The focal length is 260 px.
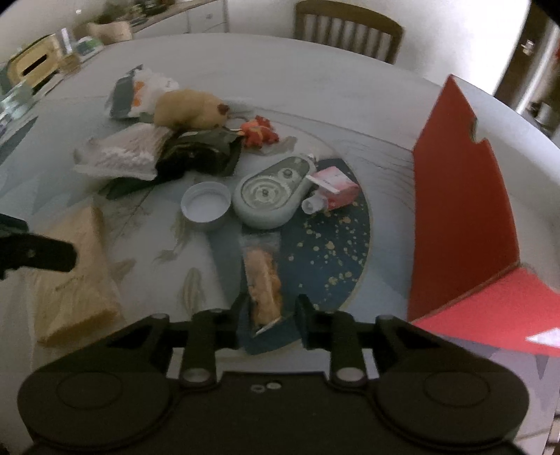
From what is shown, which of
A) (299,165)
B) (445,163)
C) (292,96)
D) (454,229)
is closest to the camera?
(454,229)

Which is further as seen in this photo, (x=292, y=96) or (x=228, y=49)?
(x=228, y=49)

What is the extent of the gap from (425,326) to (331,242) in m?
0.099

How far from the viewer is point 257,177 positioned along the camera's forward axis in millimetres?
212

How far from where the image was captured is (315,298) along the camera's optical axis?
18.0cm

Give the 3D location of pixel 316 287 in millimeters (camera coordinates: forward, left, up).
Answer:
(183, -29, -34)

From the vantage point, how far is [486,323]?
0.125 metres

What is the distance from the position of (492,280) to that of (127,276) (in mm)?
235

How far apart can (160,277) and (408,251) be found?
20.1 cm

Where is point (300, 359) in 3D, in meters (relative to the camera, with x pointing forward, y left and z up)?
(0.158, -0.017, -0.078)

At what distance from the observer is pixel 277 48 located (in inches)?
15.67

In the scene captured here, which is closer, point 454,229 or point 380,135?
point 454,229

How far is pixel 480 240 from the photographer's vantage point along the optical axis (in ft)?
0.353

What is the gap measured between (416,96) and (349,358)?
44.4cm

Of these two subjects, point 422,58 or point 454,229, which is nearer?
point 454,229

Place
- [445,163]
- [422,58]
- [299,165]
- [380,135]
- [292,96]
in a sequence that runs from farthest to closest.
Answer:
[422,58]
[292,96]
[380,135]
[299,165]
[445,163]

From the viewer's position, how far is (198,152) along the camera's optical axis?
0.692 feet

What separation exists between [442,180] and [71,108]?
554 millimetres

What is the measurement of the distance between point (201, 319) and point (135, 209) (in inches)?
6.53

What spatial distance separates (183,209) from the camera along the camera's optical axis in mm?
195

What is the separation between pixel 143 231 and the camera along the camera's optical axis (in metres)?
0.201

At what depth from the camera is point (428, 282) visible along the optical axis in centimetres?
15.7

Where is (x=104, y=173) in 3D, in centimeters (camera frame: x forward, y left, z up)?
(17.9, 14.1, 5.5)
